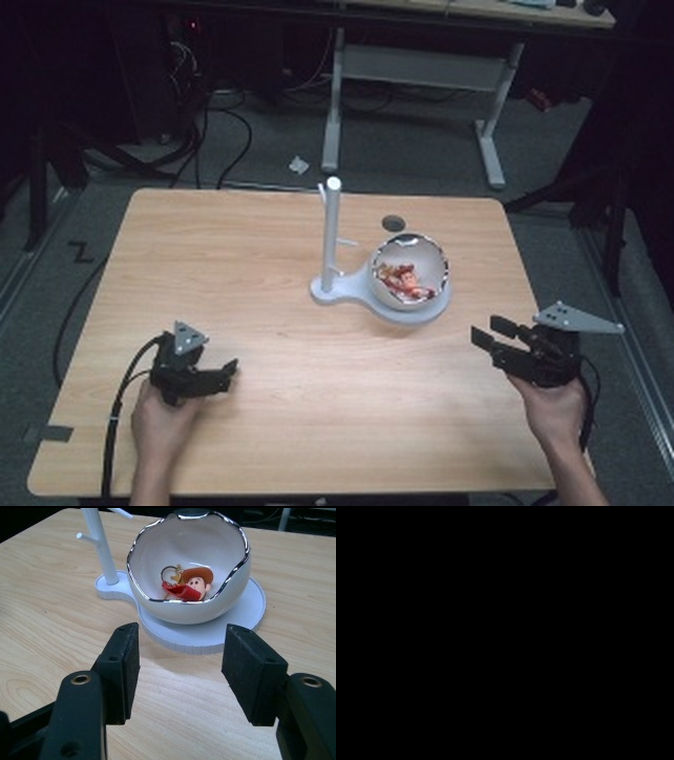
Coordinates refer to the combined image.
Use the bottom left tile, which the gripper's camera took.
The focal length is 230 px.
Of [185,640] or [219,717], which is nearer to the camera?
[219,717]

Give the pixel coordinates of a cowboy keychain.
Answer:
(188, 581)

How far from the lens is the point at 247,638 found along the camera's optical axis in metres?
0.090

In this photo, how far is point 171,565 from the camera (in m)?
0.318

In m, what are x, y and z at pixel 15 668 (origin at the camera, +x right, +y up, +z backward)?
(-0.195, -0.044, -0.285)

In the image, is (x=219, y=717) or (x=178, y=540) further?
(x=178, y=540)

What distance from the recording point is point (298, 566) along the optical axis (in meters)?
0.356

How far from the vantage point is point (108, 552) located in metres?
0.325

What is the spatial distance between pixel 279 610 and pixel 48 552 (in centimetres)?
47.0

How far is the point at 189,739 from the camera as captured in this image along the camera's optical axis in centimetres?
20.7

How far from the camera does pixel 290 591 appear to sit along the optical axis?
0.320m

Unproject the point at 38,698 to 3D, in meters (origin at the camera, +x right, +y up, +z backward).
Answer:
(-0.146, -0.073, -0.253)

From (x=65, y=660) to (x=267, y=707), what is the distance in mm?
262

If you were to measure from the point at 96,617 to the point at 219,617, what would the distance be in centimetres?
17.4

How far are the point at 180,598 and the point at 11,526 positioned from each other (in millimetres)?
806

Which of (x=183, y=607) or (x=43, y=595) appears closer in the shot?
(x=183, y=607)

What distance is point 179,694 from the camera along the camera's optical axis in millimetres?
236

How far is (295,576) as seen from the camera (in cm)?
33.9

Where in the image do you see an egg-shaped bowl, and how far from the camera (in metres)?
[188,604], 0.221 metres
